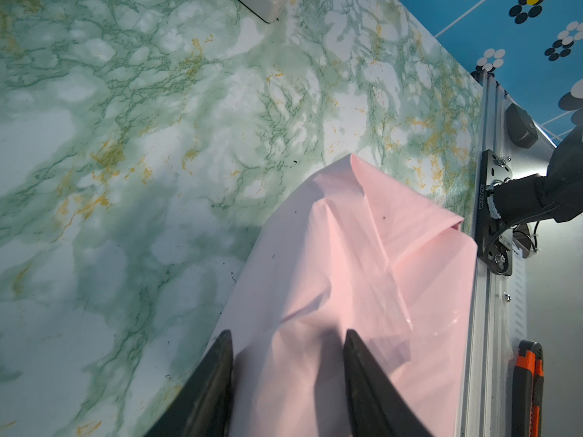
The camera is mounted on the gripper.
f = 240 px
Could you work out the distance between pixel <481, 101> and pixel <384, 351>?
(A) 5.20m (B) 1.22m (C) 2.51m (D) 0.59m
D
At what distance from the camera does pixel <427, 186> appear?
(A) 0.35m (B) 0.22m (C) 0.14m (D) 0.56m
A
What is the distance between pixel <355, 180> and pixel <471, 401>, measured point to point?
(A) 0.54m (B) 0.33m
B
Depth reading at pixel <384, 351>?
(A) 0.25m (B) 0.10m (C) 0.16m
B
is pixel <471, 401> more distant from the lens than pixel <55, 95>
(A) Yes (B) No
A
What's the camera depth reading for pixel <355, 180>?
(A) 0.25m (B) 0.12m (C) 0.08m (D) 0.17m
B
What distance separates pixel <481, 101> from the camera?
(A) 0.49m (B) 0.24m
A
